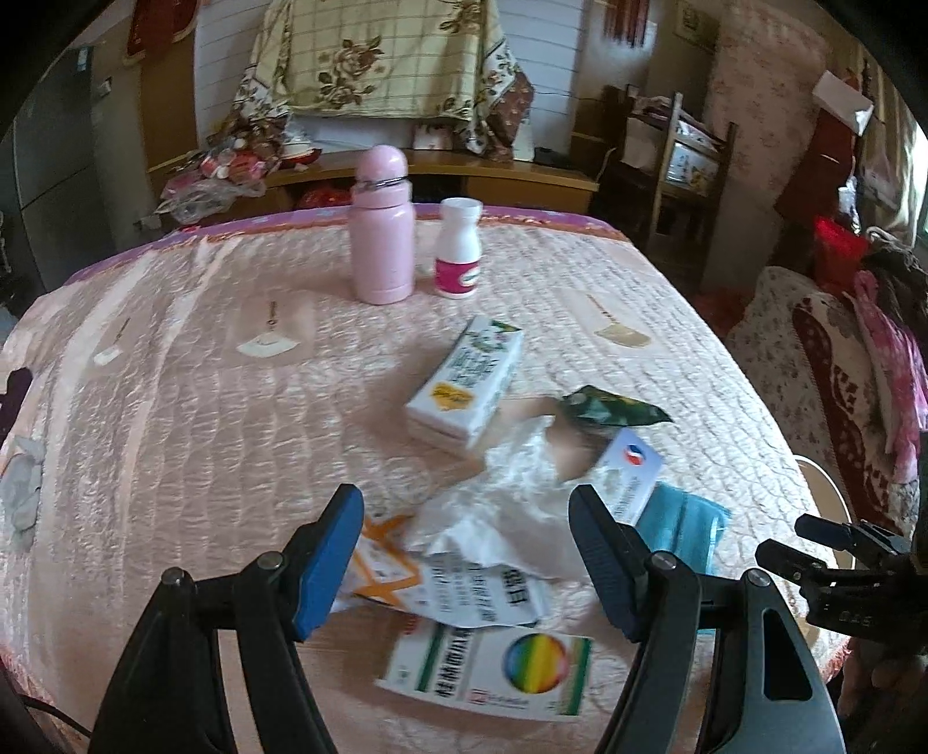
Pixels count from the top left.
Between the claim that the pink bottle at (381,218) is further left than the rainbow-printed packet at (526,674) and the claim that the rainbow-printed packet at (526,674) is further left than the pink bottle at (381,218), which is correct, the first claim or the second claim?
the first claim
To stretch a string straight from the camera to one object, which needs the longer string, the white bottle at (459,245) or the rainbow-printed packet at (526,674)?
the white bottle
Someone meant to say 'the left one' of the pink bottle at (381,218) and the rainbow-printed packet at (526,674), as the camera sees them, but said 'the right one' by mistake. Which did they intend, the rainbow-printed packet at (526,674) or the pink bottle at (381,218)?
the pink bottle
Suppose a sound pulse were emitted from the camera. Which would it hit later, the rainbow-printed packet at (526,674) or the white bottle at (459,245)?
the white bottle
